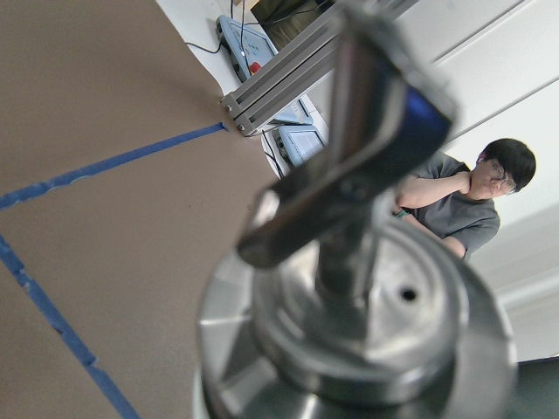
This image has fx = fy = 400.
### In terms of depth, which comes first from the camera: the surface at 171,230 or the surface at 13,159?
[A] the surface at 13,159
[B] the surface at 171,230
A

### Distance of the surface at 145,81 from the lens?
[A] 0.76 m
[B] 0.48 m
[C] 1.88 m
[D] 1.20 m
B

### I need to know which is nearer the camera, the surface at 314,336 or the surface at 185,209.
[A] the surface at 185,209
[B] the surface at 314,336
B

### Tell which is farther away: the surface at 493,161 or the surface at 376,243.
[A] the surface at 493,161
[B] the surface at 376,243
A

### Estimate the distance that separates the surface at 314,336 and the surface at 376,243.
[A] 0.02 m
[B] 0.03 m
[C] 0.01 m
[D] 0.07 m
B

